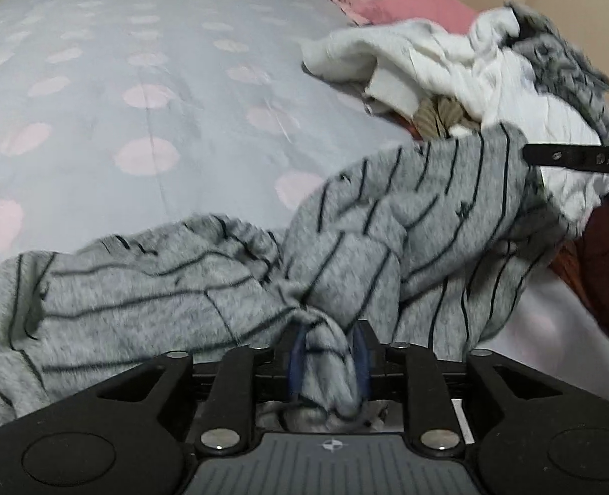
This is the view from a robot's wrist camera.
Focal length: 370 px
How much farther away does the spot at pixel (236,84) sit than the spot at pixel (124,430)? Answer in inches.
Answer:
about 18.1 inches
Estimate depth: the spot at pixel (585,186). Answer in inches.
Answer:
about 14.6 inches
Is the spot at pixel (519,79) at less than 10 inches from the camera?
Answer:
no
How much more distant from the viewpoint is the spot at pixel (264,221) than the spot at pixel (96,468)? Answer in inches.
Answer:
about 11.5 inches
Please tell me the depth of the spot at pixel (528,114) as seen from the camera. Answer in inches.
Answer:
about 15.4 inches
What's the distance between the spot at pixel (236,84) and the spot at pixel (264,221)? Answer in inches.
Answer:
about 11.5 inches
